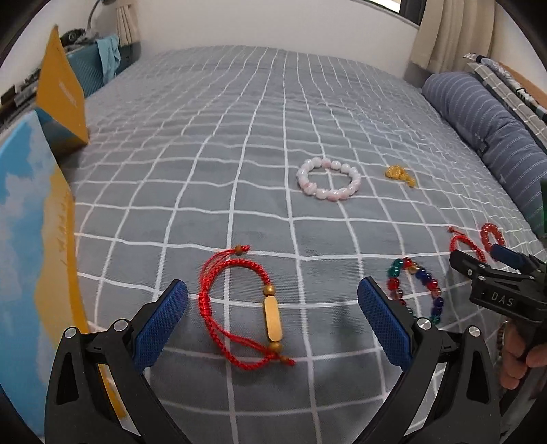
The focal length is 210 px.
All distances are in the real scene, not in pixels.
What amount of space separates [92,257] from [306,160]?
243mm

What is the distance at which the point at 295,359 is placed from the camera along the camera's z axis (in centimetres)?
10.9

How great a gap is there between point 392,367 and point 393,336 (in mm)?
75

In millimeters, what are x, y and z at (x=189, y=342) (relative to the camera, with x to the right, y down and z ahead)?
(-50, 71, 106)

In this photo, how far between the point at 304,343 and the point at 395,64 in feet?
4.240

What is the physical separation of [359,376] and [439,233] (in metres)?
0.177

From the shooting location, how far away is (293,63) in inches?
25.88

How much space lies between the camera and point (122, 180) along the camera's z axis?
186 millimetres

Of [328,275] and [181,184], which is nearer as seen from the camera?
[328,275]

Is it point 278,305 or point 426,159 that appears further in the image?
point 426,159

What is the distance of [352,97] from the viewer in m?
0.505

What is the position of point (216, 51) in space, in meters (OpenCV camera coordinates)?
(-0.246, -0.762, 0.666)

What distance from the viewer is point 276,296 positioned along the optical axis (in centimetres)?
13.3

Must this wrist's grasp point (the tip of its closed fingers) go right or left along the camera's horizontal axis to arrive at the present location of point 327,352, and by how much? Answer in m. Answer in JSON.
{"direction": "right", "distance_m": 0.035}

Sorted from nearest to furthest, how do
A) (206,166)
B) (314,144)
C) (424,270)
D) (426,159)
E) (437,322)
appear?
(437,322) < (424,270) < (206,166) < (314,144) < (426,159)

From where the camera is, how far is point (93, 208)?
0.155 meters

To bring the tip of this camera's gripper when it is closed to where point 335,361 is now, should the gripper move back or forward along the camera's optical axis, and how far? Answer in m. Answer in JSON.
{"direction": "back", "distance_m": 0.021}

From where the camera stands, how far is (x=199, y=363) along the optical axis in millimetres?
99

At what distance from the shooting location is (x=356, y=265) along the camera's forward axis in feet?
0.494

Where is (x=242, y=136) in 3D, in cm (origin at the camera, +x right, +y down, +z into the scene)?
(-3.9, -11.7, 26.1)

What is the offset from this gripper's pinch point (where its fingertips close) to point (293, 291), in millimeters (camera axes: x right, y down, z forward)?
(14, 10, 5)

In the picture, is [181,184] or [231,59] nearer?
[181,184]

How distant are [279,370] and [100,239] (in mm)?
173

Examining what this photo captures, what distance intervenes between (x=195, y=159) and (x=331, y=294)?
0.630ft

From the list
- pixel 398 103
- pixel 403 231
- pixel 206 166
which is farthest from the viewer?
pixel 398 103

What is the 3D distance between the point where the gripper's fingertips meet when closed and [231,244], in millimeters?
41

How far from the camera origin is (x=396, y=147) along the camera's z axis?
32.3cm
